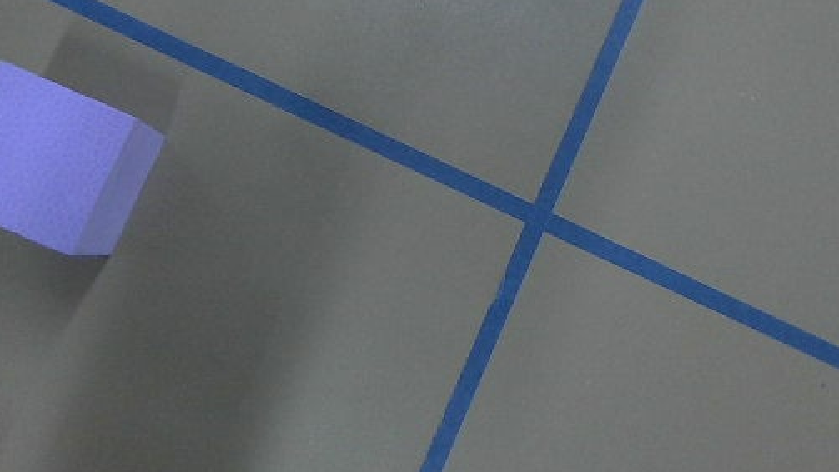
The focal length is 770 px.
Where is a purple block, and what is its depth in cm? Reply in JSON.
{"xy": [49, 164], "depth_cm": 30.8}
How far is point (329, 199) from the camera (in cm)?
37.5
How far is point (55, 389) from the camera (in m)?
0.35
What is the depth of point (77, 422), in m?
0.35
